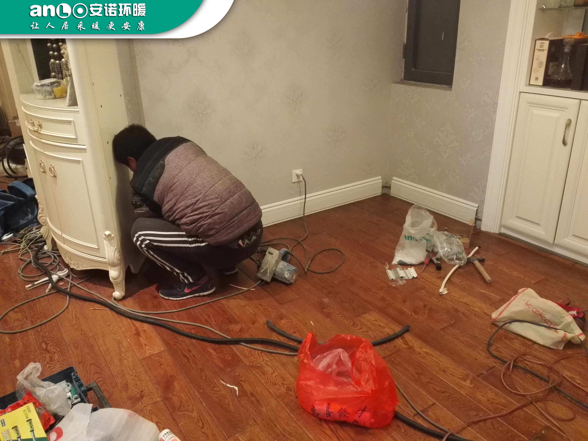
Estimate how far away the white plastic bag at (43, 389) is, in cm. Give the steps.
Opposite edges: (17, 376), (70, 403)
Physical span ≈ 21.7 cm
Span in the image = √((70 - 17)² + (403 - 376)²) = 59 px
Focal length ≈ 490 px
Distance = focal length × physical span / span in the image = 490 × 21.7 / 59 = 180.2 cm
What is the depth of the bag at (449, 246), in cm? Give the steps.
Opposite edges: (449, 232), (449, 263)
Physical span ≈ 17.9 cm
Span in the image = 263 - 232 = 31 px
Distance = focal length × physical span / span in the image = 490 × 17.9 / 31 = 282.9 cm
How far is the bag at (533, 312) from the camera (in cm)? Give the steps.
Opposite edges: (506, 302), (579, 342)
Physical span ≈ 38.1 cm
Span in the image = √((579 - 506)² + (342 - 302)²) = 83 px
Distance = focal length × physical span / span in the image = 490 × 38.1 / 83 = 224.9 cm
